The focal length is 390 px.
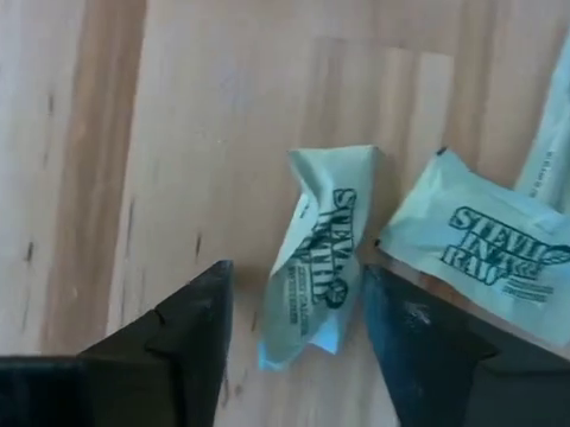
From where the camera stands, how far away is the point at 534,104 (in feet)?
0.36

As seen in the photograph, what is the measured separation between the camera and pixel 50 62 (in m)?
0.11

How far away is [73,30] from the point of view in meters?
0.11

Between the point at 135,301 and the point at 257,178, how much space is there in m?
0.05

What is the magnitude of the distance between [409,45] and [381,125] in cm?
2.3

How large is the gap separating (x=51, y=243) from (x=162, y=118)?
4.8cm

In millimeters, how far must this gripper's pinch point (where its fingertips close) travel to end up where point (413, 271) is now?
31

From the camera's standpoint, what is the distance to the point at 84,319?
4.27 inches

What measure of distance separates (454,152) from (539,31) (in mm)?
41

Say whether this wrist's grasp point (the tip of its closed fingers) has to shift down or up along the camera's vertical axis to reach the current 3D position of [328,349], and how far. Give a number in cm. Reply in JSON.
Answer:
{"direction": "down", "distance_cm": 1.8}

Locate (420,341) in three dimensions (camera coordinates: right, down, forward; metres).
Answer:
(0.027, 0.025, 0.076)

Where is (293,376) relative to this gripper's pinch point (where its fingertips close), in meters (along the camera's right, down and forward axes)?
(-0.003, 0.027, 0.001)

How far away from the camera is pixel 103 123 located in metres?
0.11

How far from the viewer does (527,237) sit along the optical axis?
0.10 meters

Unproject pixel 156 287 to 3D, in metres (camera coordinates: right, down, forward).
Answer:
(-0.037, 0.021, 0.109)

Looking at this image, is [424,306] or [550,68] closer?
[424,306]

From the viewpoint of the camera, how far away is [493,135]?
0.11 m

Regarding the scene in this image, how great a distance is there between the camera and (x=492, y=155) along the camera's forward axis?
11.0 centimetres

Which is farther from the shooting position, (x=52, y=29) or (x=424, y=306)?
(x=52, y=29)

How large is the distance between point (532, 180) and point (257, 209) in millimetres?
75

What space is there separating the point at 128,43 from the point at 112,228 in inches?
2.07

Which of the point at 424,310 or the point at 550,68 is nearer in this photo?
the point at 424,310

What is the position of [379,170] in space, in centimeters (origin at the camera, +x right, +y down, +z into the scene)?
(2.6, -1.2, 10.9)

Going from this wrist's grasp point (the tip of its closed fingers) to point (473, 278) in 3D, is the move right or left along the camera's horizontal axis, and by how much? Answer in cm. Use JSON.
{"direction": "right", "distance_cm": 4.6}

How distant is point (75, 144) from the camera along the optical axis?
10.7 centimetres
